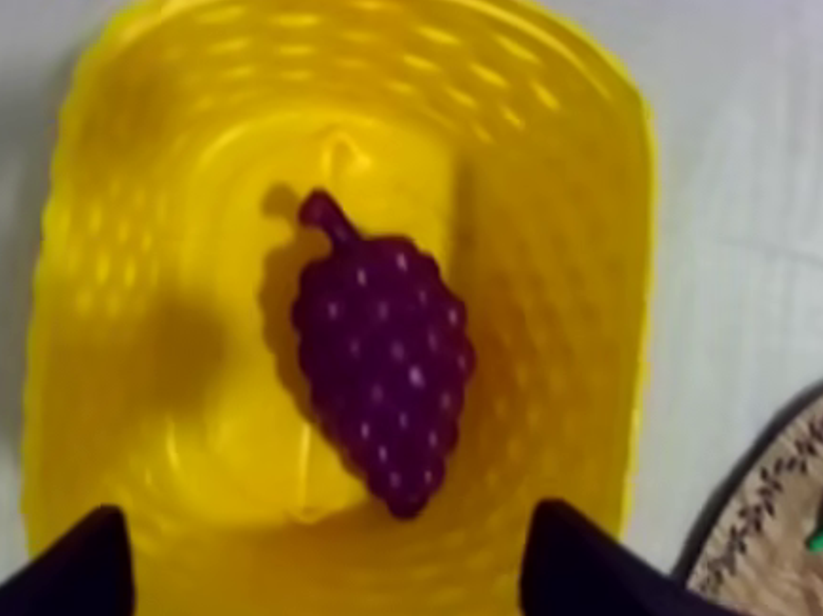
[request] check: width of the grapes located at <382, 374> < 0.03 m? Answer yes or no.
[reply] no
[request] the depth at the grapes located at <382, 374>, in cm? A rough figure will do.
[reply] approx. 27 cm
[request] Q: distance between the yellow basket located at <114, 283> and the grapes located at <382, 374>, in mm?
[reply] approx. 104 mm
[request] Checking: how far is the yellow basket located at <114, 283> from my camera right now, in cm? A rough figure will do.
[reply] approx. 27 cm
